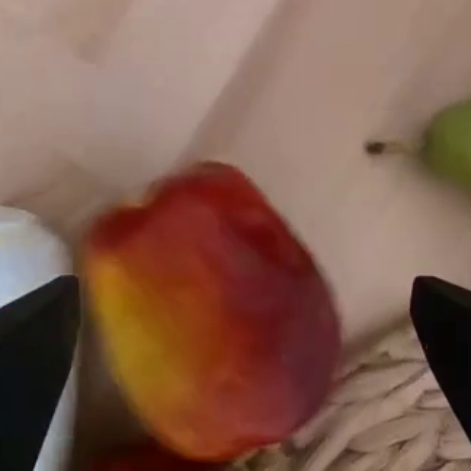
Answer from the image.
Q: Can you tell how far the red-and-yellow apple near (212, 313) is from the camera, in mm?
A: 117 mm, roughly.
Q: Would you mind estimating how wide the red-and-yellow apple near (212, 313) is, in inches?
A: Around 2.5 in across.
